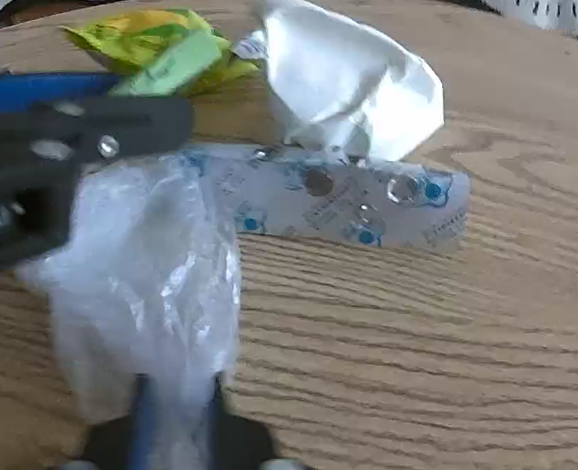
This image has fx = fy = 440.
what depth is pixel x=132, y=295 at
Give it in cm.

11.2

distance pixel x=217, y=257 and pixel x=132, y=295
Give it in cm.

2.7

What distance separates pixel x=503, y=142 from pixel x=371, y=126, in cm?

9.8

From this vantage point, how far off is pixel x=503, y=142, in cm?

20.7

Tell me how far into the scene pixel x=371, y=126 sits, measured from the camera. Give it in cm.

15.4

If I'm looking through this camera, how far away is pixel x=81, y=61, in cm?

27.9

How far back from the lens is pixel x=217, y=257, in cm?

12.5

